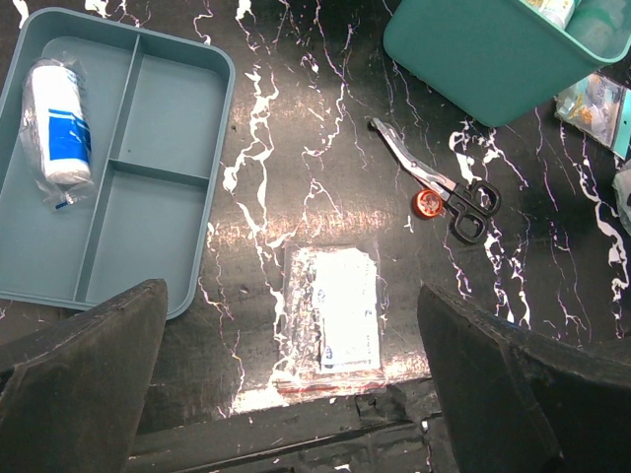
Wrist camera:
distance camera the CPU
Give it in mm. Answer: not in the image
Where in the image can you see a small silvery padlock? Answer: can't see any small silvery padlock
